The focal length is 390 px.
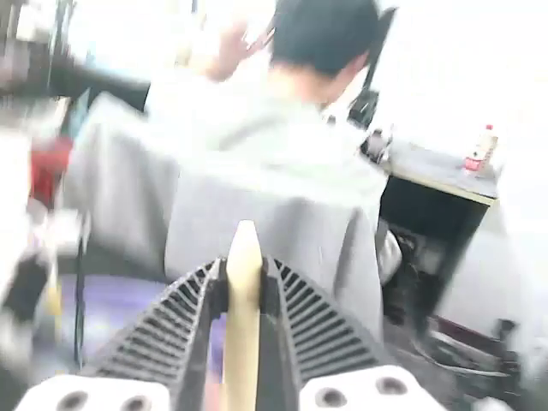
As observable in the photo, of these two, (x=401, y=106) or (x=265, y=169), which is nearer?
(x=265, y=169)

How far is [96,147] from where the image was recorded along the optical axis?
23.72 inches

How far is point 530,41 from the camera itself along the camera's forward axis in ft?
5.21

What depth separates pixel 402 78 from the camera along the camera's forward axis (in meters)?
1.85

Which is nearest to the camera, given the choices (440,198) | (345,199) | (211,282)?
(211,282)

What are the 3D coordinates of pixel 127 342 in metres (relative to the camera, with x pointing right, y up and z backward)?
(-0.035, -0.031, -0.089)

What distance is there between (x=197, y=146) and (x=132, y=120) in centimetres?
11.3

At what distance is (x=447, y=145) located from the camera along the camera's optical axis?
1.82 meters

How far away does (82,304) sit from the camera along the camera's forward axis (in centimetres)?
44.2

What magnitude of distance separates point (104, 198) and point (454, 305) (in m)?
1.50

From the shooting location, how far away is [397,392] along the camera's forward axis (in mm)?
76

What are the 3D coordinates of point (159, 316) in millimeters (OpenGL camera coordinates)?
(-31, -28, -99)

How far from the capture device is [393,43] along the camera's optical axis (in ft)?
6.02

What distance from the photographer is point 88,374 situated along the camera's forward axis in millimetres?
79

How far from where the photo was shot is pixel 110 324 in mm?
428

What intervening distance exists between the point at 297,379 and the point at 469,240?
5.333ft

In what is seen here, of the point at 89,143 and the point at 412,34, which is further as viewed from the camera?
the point at 412,34

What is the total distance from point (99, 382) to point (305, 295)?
56 millimetres

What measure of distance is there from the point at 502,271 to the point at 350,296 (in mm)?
1247

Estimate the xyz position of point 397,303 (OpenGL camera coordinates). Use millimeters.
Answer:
(513, -428, -1697)

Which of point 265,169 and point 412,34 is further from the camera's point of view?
point 412,34

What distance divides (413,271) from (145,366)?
1.70 metres

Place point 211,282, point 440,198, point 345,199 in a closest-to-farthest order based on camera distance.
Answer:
point 211,282 < point 345,199 < point 440,198
